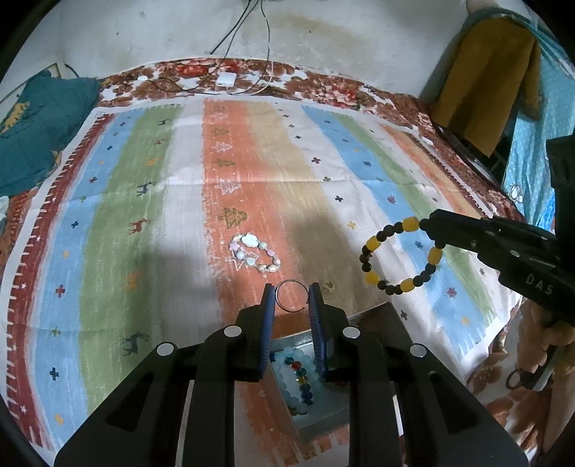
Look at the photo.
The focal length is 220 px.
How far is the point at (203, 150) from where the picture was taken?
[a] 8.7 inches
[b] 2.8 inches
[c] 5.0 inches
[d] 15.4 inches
d
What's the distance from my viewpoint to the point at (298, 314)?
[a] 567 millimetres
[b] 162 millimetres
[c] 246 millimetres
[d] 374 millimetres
c
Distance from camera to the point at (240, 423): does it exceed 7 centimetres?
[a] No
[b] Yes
b
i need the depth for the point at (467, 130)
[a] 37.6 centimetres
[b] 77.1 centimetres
b
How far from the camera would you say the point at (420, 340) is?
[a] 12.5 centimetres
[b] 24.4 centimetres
b
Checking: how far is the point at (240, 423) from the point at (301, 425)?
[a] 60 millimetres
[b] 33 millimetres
a
